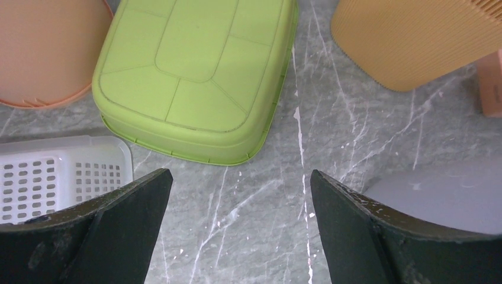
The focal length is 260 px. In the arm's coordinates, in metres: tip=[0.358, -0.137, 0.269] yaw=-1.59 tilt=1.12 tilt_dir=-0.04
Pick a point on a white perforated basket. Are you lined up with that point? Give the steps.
White perforated basket: pixel (58, 171)
Spot straight below the gripper: (237, 191)
Gap right in the picture ≈ -0.209 m
Gap up in the picture ≈ 0.015 m
Picture right, in the arm's axes = (cos(yaw), sin(yaw)) = (cos(-1.59), sin(-1.59)) = (-0.019, -1.000)
Picture up, in the arm's axes = (-sin(yaw), cos(yaw)) = (1.000, -0.019)
Move = gap right × picture right + gap up × picture up = -0.209 × (-0.019, -1.000) + 0.015 × (1.000, -0.019) = (0.019, 0.209) m
Target = tip + move = (0.358, -0.137) + (0.019, 0.209) = (0.377, 0.072) m
Distance to move = √(0.019² + 0.209²) = 0.210 m
Lined up (within 0.02 m)? 0.210 ≥ 0.02, so no
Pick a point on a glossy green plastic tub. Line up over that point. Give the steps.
Glossy green plastic tub: pixel (194, 60)
Spot straight below the gripper: (237, 191)
Gap right in the picture ≈ -0.064 m
Gap up in the picture ≈ 0.173 m
Picture right, in the arm's axes = (cos(yaw), sin(yaw)) = (cos(-1.59), sin(-1.59)) = (-0.019, -1.000)
Picture up, in the arm's axes = (-sin(yaw), cos(yaw)) = (1.000, -0.019)
Move = gap right × picture right + gap up × picture up = -0.064 × (-0.019, -1.000) + 0.173 × (1.000, -0.019) = (0.174, 0.061) m
Target = tip + move = (0.358, -0.137) + (0.174, 0.061) = (0.532, -0.076) m
Distance to move = √(0.174² + 0.061²) = 0.184 m
Already lined up (within 0.02 m)? 0.184 ≥ 0.02, so no
